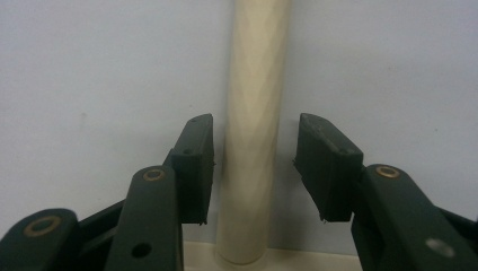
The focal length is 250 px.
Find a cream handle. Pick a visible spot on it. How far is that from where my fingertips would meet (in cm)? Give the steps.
Where the fingertips would meet: at (258, 149), depth ≈ 11.2 cm
Cream handle: at (254, 130), depth ≈ 8.7 cm
Ahead = object depth - fingertip depth = 8.7 - 11.2 = -2.5 cm
Right of the fingertips ≈ -0.3 cm
Down from the fingertips ≈ -0.8 cm
Distance = sqrt(ahead^2 + right^2 + down^2) = sqrt((-2.5)^2 + (-0.3)^2 + (-0.8)^2) = 2.6 cm
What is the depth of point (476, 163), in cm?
11.0
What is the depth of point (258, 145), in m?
0.088
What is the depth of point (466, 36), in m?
0.113
